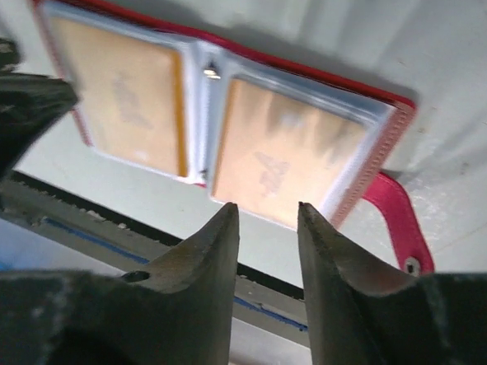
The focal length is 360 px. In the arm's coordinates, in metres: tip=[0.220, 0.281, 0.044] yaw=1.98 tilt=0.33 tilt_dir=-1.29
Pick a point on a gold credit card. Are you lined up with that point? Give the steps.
Gold credit card: pixel (288, 142)
Going straight down, the gripper lands at: (284, 169)
Gap right in the image ~ 0.001 m
Gap up in the image ~ 0.017 m
Image right, in the arm's axes = (cos(yaw), sin(yaw)) = (cos(1.98), sin(1.98)) = (-0.398, 0.917)
Image up, in the arm's axes = (-sin(yaw), cos(yaw)) = (-0.917, -0.398)
Move = gap right * image right + gap up * image up = 0.001 * (-0.398, 0.917) + 0.017 * (-0.917, -0.398) = (-0.016, -0.006) m
Goal = tip + move = (0.220, 0.281) + (-0.016, -0.006) = (0.204, 0.275) m
Length of the move = sqrt((-0.016)**2 + (-0.006)**2) = 0.017 m
Lined up (within 0.02 m)? 0.017 < 0.02, so yes
